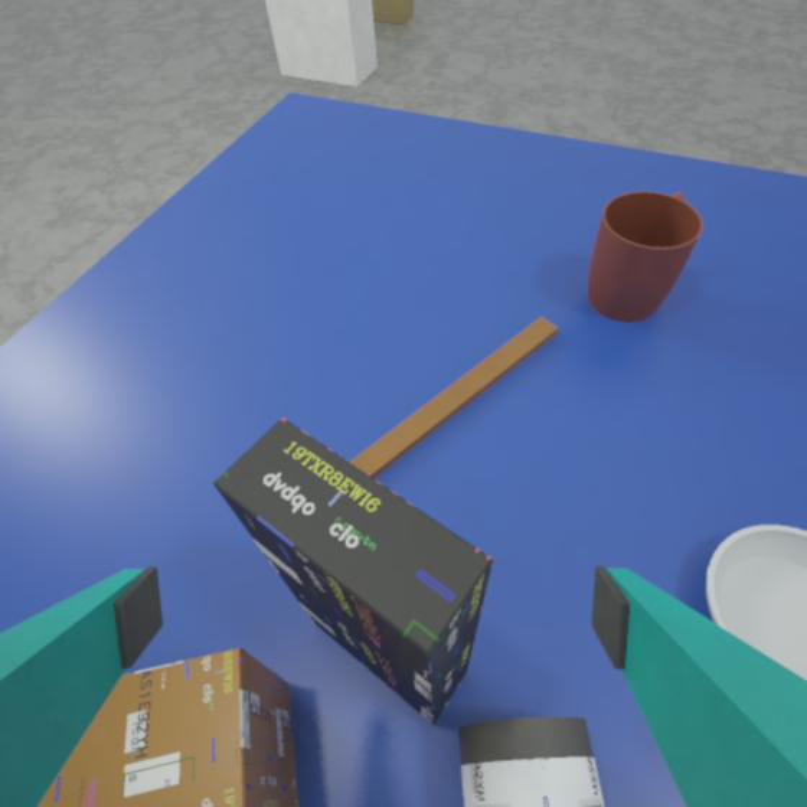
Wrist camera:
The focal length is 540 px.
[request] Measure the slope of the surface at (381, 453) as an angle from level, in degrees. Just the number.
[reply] 1
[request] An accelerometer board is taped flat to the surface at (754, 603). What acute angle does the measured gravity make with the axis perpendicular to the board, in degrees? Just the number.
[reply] 0
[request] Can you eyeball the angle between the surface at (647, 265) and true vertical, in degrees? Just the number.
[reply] 1
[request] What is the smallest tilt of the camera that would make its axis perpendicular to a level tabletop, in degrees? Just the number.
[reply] 36
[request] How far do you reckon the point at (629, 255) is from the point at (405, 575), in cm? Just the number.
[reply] 32.8
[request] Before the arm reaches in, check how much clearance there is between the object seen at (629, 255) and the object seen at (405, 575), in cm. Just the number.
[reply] 28.8
